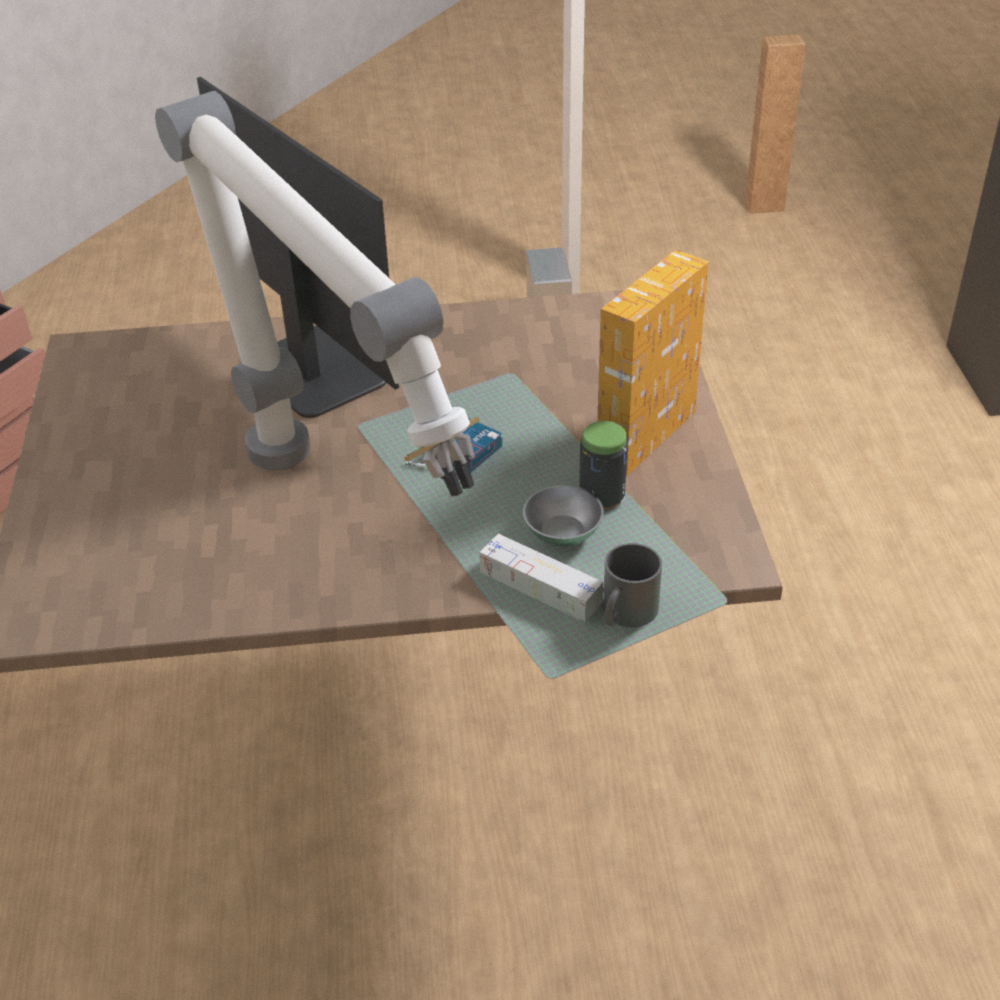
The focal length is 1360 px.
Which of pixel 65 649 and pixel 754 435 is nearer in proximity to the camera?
pixel 65 649

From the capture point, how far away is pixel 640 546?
6.064 feet

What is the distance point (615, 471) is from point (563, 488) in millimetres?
86

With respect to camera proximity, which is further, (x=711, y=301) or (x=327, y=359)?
(x=711, y=301)

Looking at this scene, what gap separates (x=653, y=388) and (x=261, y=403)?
58.5cm

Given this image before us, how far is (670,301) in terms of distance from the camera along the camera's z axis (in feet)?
6.453

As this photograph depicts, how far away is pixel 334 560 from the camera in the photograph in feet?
6.444

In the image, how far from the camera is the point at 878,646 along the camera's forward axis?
290.8cm

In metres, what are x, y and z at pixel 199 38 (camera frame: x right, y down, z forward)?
(-0.972, -1.493, 4.410)

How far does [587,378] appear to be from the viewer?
2281 millimetres

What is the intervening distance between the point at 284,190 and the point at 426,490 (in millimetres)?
536

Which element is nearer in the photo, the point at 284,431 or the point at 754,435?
the point at 284,431

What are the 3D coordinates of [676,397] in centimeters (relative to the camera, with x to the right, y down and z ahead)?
(27.4, -15.9, 211.9)

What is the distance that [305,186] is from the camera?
2.028 meters

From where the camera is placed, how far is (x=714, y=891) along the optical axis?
8.104 ft

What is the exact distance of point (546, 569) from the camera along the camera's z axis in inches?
74.02

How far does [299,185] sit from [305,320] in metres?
0.242
